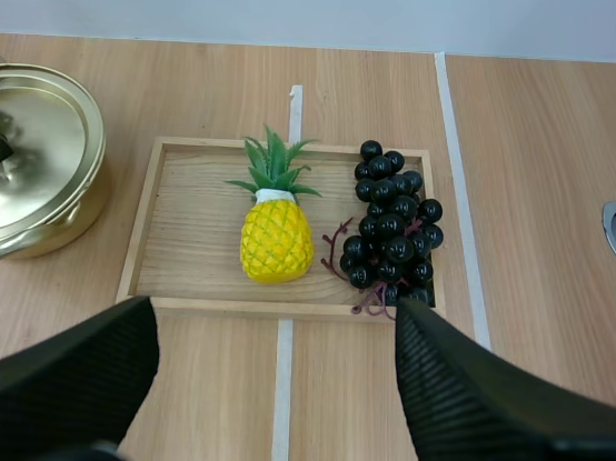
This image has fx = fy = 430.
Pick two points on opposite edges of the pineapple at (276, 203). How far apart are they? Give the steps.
True size ≈ 11.5 cm
Edges: (267, 143), (288, 280)
Size in pixels = √((288 − 267)² + (280 − 143)²) = 139 px
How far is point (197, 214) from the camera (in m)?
0.39
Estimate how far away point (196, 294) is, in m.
0.36
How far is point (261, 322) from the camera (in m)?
0.36
